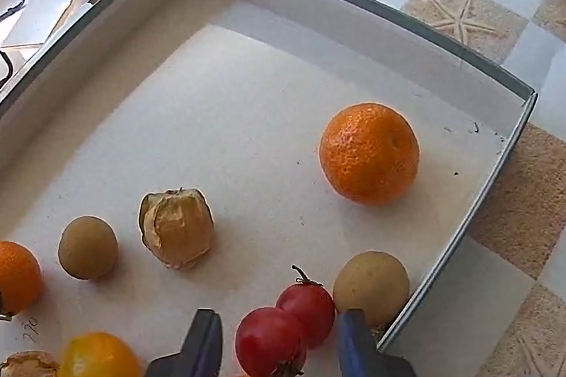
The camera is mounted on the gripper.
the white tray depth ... 8.2 in.
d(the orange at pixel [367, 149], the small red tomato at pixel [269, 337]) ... 2.8 in.
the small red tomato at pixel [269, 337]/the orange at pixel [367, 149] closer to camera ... The small red tomato.
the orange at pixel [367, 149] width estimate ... 1.4 in.
